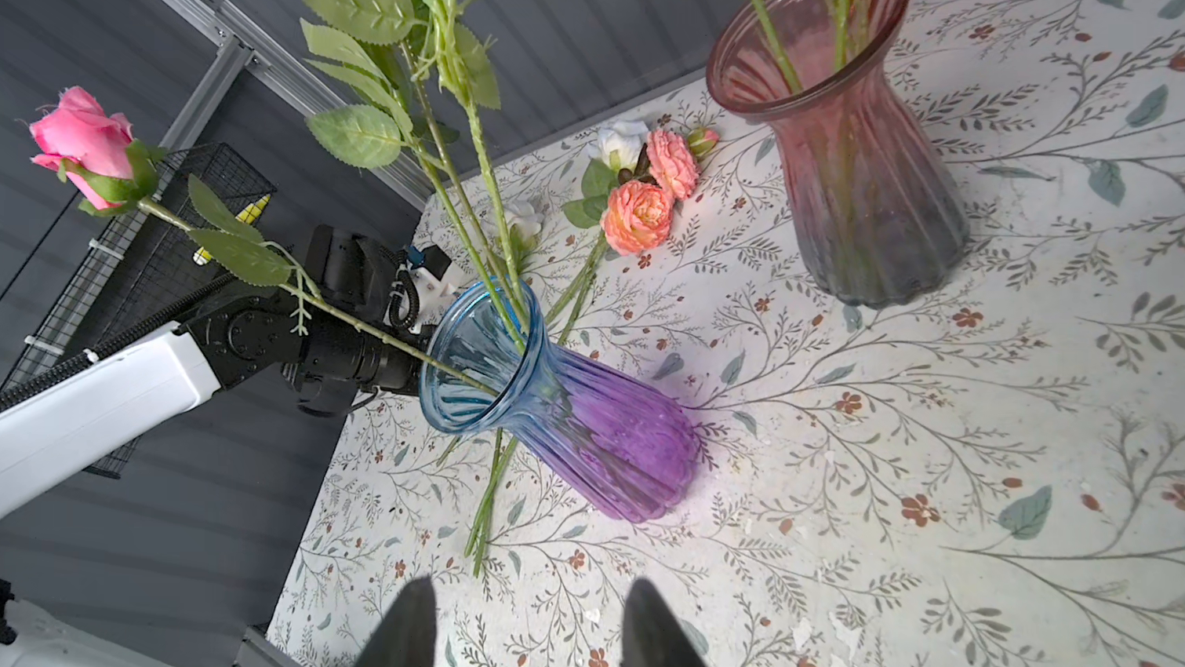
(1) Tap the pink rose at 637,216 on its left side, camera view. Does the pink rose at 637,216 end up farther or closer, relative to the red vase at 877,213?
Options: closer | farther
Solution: closer
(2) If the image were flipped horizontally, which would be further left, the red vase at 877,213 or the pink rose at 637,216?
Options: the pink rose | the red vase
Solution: the red vase
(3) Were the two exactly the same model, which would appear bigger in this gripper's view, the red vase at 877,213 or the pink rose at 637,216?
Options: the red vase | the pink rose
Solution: the red vase
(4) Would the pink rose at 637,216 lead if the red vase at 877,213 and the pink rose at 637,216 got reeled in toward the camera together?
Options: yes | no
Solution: no
